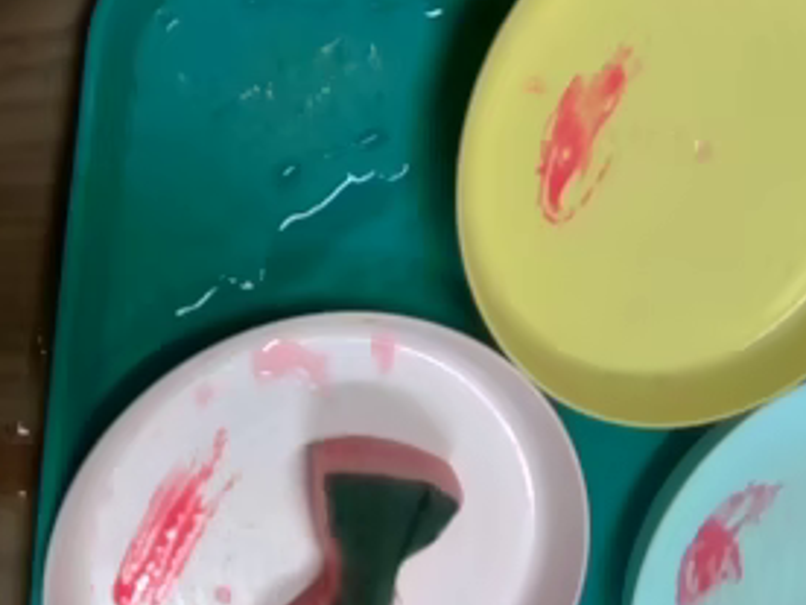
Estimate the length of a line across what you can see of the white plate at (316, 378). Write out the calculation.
Actual size ≈ 18.7 cm
Edge pixels: (48, 565), (585, 565)
Size in pixels = 585 - 48 = 537 px
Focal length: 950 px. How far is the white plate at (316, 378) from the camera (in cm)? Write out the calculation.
Distance from the camera = focal length · actual size / size in pixels = 950 · 18.7 / 537 = 33.1 cm
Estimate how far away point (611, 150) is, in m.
0.317
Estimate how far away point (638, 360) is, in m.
0.343
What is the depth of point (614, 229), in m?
0.326
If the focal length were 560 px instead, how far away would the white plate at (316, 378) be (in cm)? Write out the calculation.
Distance from the camera = focal length · actual size / size in pixels = 560 · 18.7 / 537 = 19.5 cm
